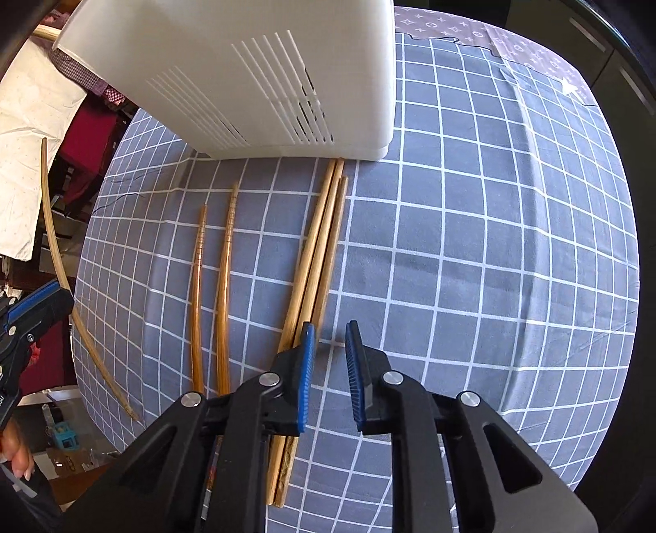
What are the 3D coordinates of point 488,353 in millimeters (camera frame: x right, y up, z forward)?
(89, -45, 113)

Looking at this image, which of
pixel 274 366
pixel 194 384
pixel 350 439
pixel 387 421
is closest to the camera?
pixel 387 421

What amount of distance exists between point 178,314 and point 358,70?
180 mm

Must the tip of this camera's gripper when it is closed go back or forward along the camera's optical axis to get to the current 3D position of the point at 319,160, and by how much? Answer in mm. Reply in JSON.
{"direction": "forward", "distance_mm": 20}

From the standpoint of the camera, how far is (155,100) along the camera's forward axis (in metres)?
0.09

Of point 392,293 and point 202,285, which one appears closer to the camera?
point 392,293

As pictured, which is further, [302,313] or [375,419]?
[302,313]

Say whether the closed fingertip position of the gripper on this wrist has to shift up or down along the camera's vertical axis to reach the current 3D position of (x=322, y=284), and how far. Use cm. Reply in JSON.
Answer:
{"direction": "up", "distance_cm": 2.9}

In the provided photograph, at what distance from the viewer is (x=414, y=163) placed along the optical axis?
135 millimetres

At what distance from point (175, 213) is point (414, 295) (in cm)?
18.1

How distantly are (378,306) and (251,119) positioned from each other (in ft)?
0.39

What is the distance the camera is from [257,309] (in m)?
0.14

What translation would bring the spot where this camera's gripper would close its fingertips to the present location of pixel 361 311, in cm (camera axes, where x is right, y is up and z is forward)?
(1.8, 1.5, 0.3)

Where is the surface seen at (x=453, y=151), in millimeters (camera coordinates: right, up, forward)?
(80, 74, 131)

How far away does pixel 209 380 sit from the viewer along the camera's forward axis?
0.480ft

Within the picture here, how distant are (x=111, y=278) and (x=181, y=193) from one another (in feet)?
0.40

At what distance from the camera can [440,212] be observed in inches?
5.07

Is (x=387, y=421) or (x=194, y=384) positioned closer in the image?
(x=387, y=421)

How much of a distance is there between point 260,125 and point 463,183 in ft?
0.39

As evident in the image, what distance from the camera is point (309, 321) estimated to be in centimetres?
13.3

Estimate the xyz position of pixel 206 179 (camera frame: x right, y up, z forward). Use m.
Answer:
(-0.091, 0.069, 0.168)

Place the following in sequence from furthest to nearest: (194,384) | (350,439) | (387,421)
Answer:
1. (194,384)
2. (350,439)
3. (387,421)

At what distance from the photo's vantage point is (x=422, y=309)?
0.410 feet

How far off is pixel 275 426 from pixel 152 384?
16.6cm

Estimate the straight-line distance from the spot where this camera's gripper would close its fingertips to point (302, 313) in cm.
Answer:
2.0

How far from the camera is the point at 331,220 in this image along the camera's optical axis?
140 millimetres

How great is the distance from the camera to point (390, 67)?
72mm
